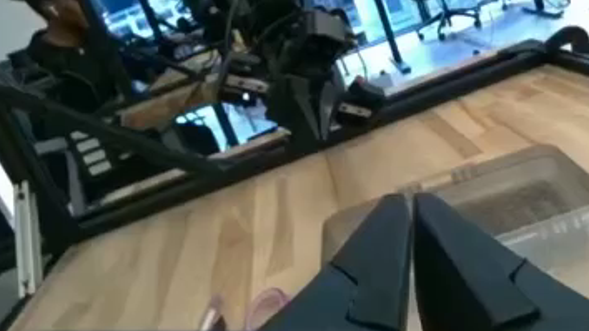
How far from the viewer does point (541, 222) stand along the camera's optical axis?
38.6 cm

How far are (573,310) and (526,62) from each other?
2.534ft

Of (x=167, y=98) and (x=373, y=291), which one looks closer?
(x=373, y=291)

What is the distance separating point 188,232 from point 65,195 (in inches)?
9.04

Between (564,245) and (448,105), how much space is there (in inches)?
16.05

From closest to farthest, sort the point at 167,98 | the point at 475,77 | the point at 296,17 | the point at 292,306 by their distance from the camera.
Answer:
the point at 292,306, the point at 296,17, the point at 475,77, the point at 167,98

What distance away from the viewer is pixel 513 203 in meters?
0.447

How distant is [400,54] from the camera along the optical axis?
12.005ft

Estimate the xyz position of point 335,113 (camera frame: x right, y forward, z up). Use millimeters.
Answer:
(47, 601, 58)

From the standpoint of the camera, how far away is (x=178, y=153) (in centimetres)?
79.8

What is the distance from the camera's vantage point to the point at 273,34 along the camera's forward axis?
1.923 feet

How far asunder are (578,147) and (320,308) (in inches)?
20.01

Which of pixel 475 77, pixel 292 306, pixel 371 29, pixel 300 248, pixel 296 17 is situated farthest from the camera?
pixel 371 29

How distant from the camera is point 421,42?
3773 mm

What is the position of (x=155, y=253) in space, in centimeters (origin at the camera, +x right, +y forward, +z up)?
(-15.8, 66.4, -10.1)

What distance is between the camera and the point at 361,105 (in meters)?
0.616

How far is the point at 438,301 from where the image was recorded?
0.273ft

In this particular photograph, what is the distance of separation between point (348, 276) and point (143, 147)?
76.7cm

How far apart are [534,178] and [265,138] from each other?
0.454 metres

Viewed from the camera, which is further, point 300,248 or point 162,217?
point 162,217

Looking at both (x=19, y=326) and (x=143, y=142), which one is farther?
(x=143, y=142)

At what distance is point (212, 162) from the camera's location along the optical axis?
792mm

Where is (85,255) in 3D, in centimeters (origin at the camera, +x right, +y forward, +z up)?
(-26.6, 75.3, -11.5)
